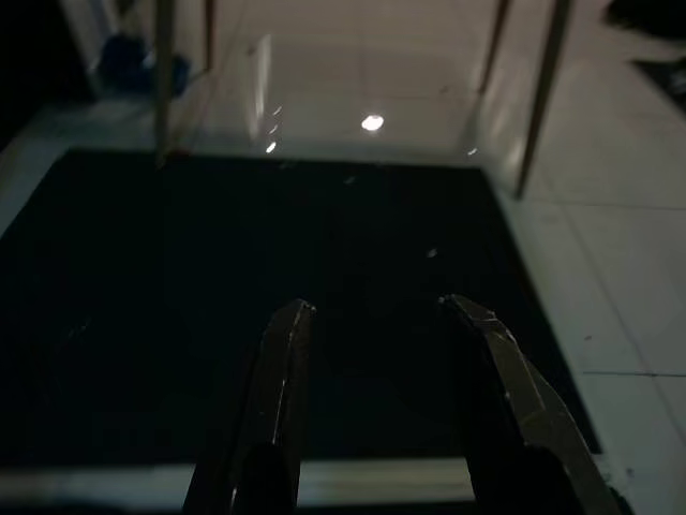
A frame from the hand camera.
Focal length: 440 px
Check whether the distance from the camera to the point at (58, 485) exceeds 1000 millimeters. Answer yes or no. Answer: no
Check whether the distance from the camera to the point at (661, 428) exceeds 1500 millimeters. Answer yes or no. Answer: no
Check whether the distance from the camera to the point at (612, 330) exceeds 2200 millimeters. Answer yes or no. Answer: no
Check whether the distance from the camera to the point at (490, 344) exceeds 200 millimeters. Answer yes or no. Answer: no
